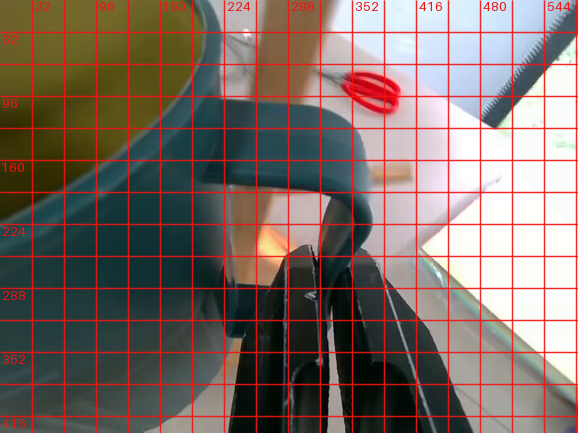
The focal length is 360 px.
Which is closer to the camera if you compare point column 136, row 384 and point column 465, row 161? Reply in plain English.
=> Point column 136, row 384, it seems.
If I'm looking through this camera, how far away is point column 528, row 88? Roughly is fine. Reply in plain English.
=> That's 723 millimetres.
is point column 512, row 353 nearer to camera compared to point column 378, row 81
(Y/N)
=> Y
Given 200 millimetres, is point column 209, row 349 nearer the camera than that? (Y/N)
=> Y
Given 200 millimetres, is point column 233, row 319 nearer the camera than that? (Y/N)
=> Y
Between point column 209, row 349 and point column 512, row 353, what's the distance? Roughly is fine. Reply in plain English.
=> My estimate is 289 millimetres.
